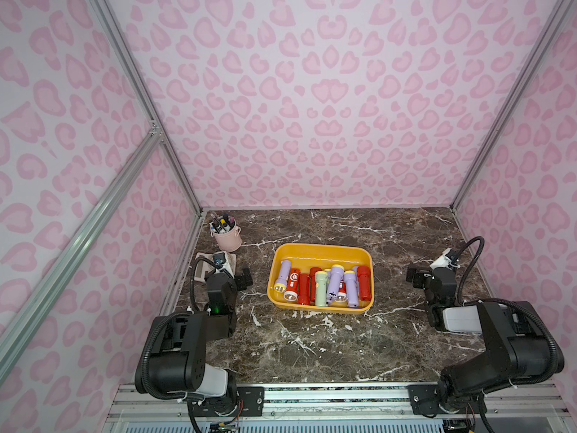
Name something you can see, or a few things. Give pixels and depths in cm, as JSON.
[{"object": "pink pen cup", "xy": [229, 241], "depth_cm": 105.5}]
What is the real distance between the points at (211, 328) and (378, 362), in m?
0.52
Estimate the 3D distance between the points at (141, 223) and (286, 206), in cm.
58.5
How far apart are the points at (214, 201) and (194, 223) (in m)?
0.14
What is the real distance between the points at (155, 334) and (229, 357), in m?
0.46
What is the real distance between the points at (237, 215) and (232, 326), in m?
0.61
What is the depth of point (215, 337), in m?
0.61
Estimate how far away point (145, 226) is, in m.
0.92
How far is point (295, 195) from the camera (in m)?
1.21
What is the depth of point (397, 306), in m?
0.93
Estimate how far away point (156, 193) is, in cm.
97.4
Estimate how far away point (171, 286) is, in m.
1.04
